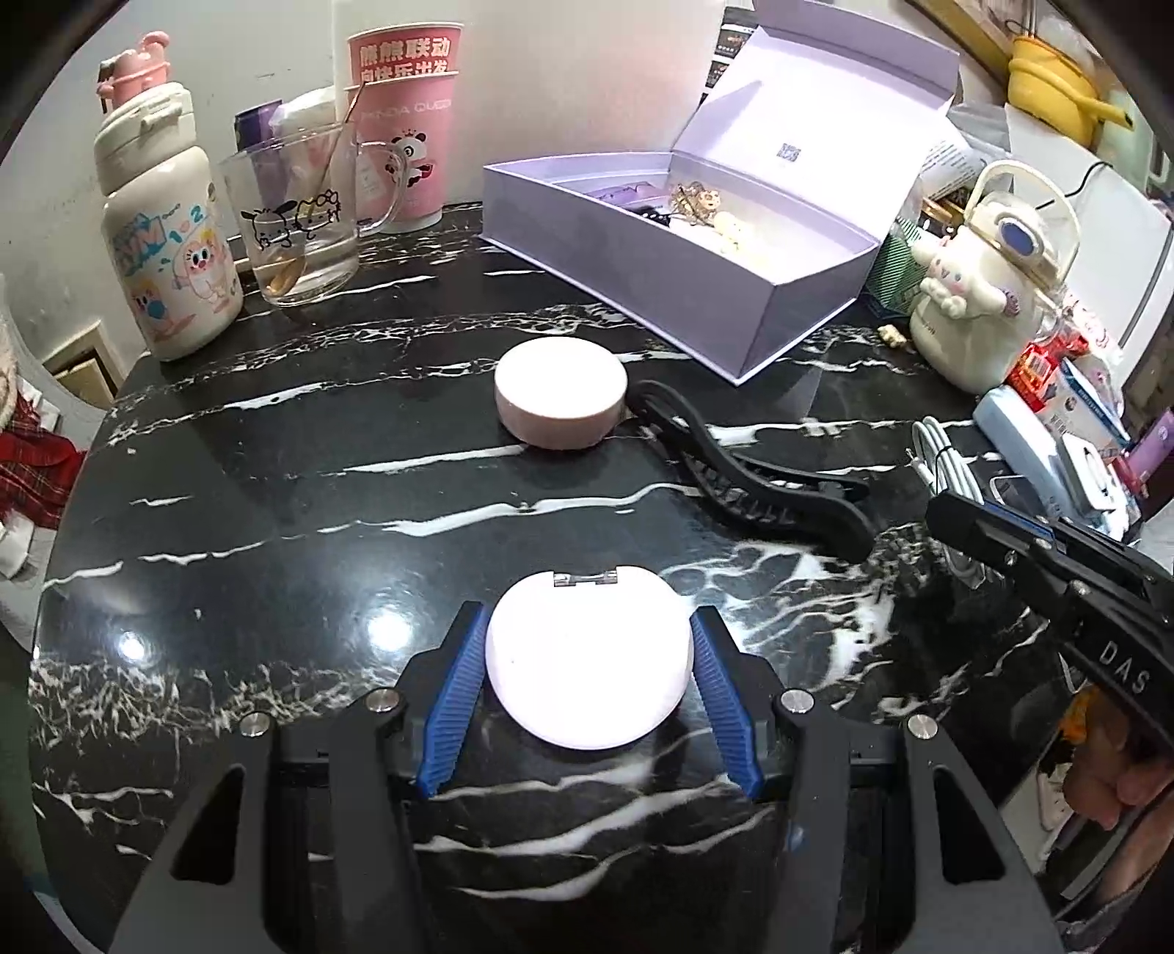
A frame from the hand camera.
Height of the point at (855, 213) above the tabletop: 7.3 cm
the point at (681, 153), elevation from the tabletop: 6.1 cm
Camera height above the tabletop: 13.0 cm
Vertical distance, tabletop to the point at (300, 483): 0.0 cm
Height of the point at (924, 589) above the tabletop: 0.0 cm
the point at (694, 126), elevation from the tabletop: 9.3 cm
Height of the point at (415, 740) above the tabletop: 4.6 cm
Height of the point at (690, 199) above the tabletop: 2.6 cm
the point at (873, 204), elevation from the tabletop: 8.8 cm
